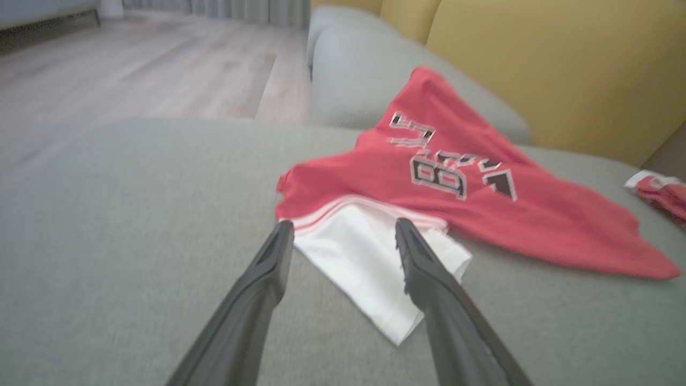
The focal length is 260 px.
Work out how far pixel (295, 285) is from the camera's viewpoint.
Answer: Around 19.4 centimeters.
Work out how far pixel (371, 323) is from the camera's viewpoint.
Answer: Around 18.2 centimeters.
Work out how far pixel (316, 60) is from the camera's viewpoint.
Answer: Around 116.9 centimeters.
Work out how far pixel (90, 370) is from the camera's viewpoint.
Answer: Around 14.0 centimeters.
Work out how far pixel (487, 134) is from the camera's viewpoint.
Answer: Around 34.6 centimeters.
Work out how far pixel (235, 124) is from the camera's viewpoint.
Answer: Around 38.2 centimeters.
